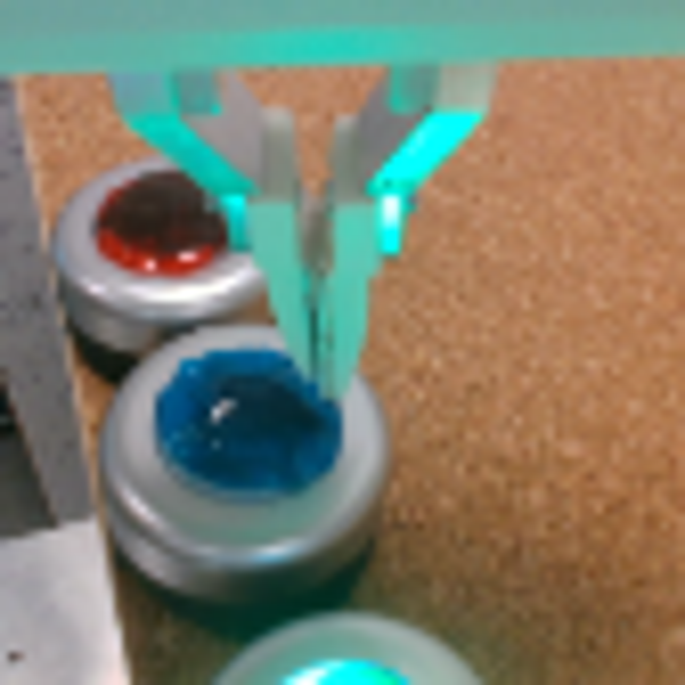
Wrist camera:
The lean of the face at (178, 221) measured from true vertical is 82 deg.
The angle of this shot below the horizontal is 48 deg.
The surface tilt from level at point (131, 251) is 25 deg.
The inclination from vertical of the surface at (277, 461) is 76 deg.
